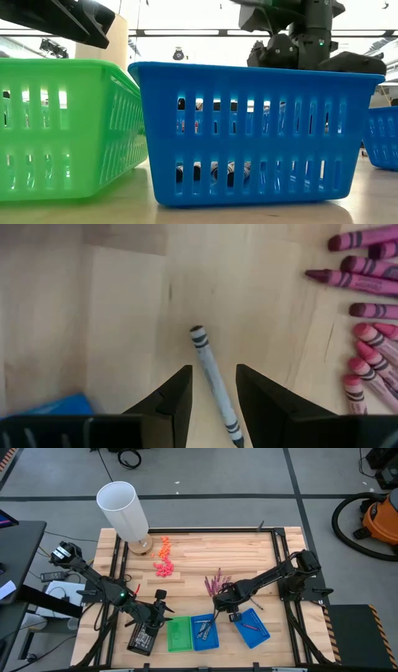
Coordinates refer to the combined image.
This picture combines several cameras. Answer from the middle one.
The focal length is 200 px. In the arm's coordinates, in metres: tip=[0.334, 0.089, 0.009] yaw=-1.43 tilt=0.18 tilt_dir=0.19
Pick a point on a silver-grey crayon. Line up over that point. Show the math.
Silver-grey crayon: pixel (215, 384)
Spot straight below the gripper: (215, 363)
Error right in the picture ~ 0.001 m
Error up in the picture ~ -0.014 m
Picture right, in the arm's axes = (cos(yaw), sin(yaw)) = (cos(-1.43), sin(-1.43)) = (0.140, -0.990)
Picture up, in the arm's axes = (-sin(yaw), cos(yaw)) = (0.990, 0.140)
Move = error right * picture right + error up * picture up = 0.001 * (0.140, -0.990) + (-0.014) * (0.990, 0.140) = (-0.014, -0.003) m
New position = tip + move = (0.334, 0.089) + (-0.014, -0.003) = (0.320, 0.086) m
Length of the move = sqrt((-0.014)**2 + (-0.003)**2) = 0.014 m
Lined up before the move (within 0.02 m)? 0.014 < 0.02, so yes
